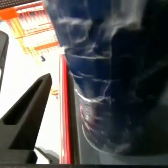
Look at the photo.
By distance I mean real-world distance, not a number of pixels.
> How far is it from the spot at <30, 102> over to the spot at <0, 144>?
2.8cm.
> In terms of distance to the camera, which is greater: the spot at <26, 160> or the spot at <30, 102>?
The spot at <30, 102>.
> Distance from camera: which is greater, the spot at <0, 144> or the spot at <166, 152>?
The spot at <166, 152>.
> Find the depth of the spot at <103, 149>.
15.1cm.
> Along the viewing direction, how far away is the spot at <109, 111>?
10.1cm.
